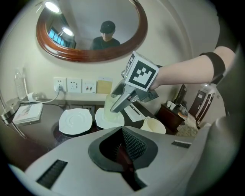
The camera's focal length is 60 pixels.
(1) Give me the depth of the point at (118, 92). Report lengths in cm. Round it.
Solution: 25 cm
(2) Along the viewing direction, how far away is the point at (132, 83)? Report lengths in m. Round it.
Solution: 0.13 m
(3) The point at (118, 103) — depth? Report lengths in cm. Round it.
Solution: 18 cm
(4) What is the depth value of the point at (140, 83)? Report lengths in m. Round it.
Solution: 0.13 m
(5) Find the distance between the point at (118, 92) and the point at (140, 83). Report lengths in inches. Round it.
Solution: 5 in
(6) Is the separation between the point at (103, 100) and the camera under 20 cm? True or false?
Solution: False
